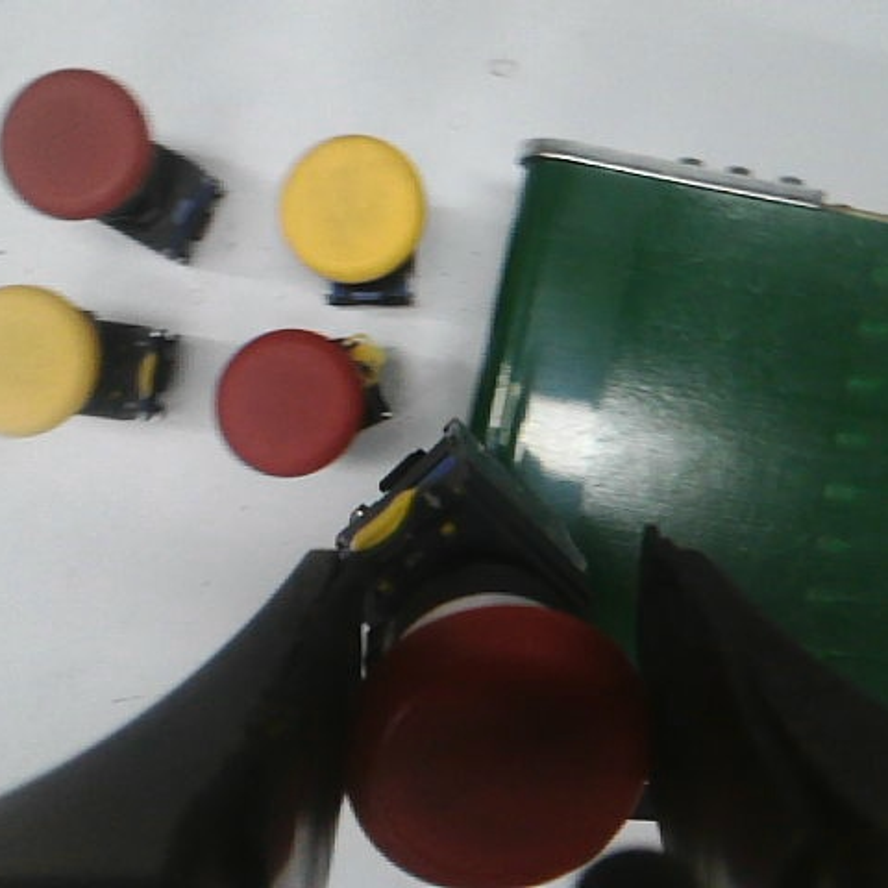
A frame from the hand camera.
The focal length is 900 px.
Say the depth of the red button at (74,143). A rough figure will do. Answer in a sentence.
That's 231 millimeters.

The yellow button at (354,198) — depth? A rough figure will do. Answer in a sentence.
The yellow button at (354,198) sits about 234 millimeters away.

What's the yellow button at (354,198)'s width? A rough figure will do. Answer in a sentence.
I'd say 37 millimeters.

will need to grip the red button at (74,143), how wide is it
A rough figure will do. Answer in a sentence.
It measures about 36 millimeters.

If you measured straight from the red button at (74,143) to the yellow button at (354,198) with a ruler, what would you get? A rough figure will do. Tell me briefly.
Roughly 71 millimeters in a straight line.

